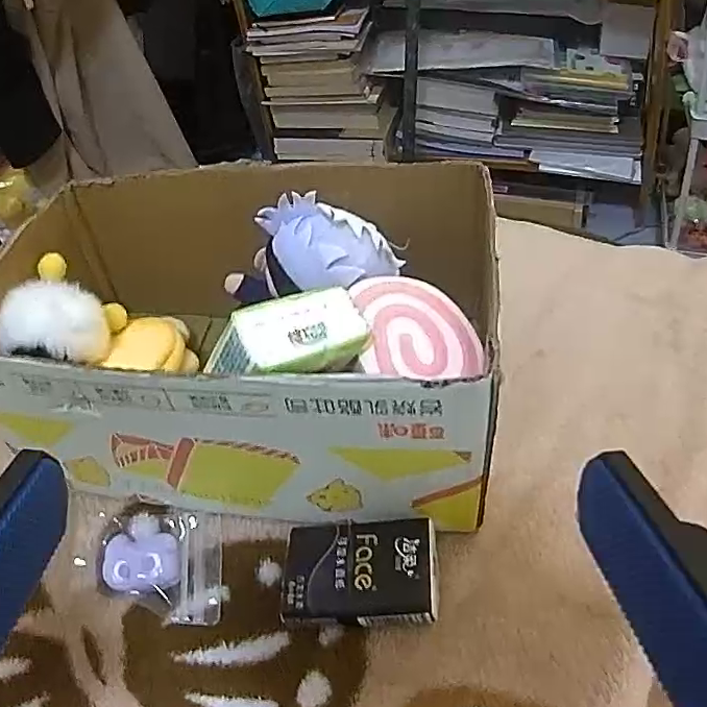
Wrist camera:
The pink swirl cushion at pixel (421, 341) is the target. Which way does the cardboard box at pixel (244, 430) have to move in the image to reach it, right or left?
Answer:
right
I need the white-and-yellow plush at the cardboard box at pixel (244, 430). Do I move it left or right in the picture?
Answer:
right
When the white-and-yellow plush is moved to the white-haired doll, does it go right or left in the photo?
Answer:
right
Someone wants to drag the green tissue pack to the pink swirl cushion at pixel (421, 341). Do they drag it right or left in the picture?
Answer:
right
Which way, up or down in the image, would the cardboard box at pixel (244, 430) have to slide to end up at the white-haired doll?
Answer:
up
